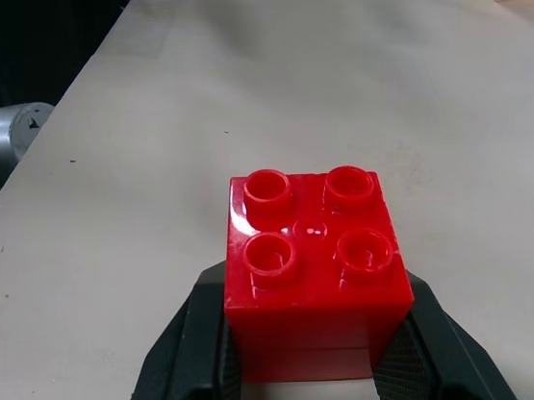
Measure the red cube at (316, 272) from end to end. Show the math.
Real size: about 4.4 cm
Edges: (312, 174), (322, 379)
Apparent size = sqrt((322 - 312)^2 + (379 - 174)^2) = 205 px
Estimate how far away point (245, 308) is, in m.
0.064
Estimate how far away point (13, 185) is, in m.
0.117
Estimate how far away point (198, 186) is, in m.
0.116
